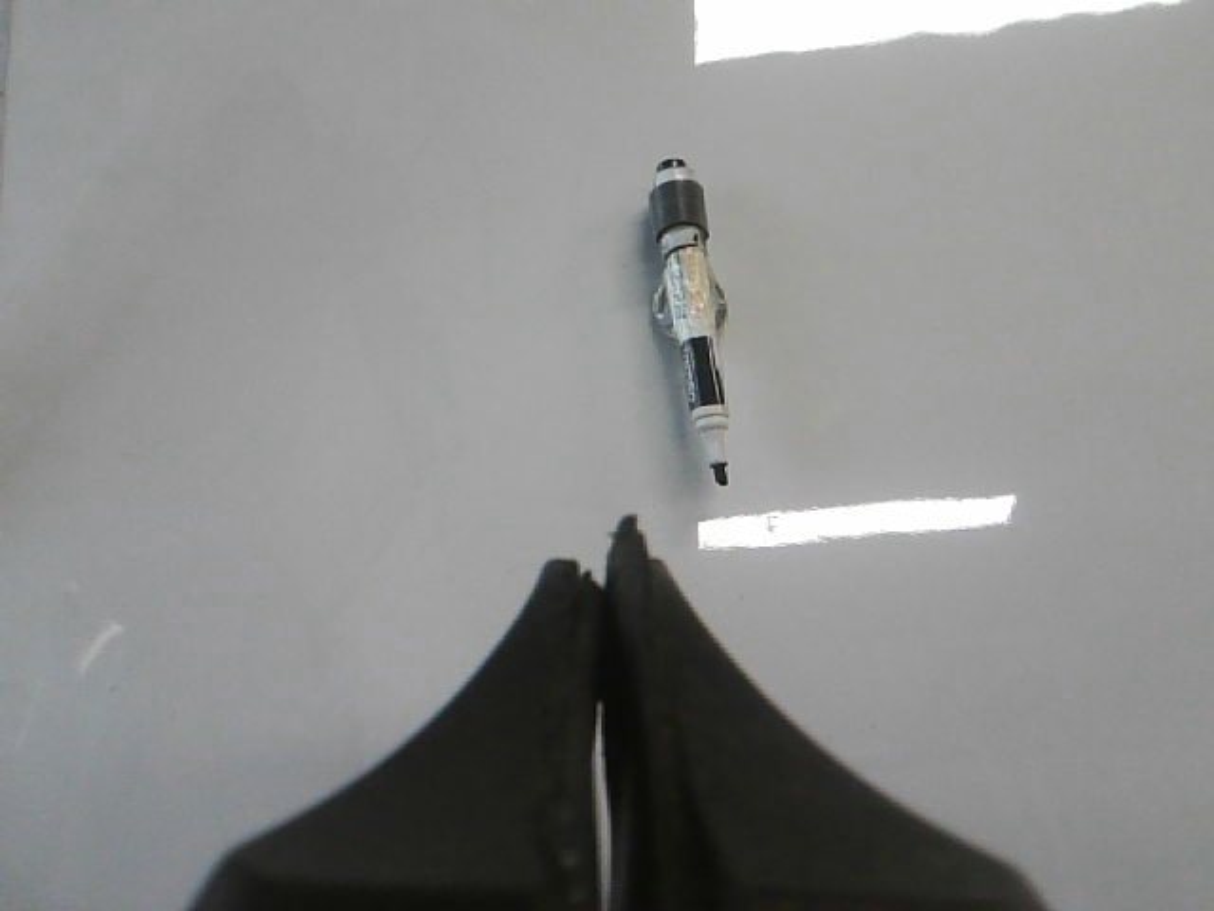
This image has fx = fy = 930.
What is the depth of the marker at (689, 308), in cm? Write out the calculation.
Physical size: about 13.0 cm
Edges: (671, 158), (710, 468)
Size in the image = sqrt((710 - 671)^2 + (468 - 158)^2) = 312 px
Distance from the camera = focal length * physical size / size in the image = 930 * 13.0 / 312 = 38.8 cm
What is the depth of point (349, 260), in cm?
40.8
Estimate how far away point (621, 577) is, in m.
0.12
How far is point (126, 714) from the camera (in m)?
0.37
